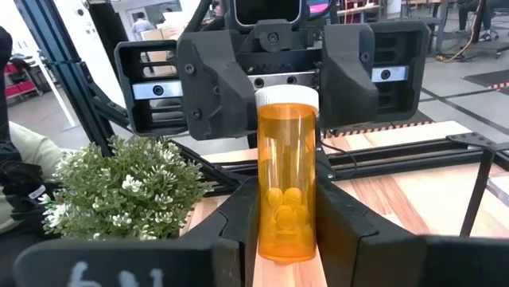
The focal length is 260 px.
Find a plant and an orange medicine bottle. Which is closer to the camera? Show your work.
Plant: at (128, 195), depth: about 28.8 cm
Orange medicine bottle: at (287, 102), depth: about 9.2 cm
Comparison: 9.2 < 28.8
Closer: orange medicine bottle
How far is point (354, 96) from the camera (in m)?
0.11
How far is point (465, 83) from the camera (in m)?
3.18
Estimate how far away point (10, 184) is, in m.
0.52
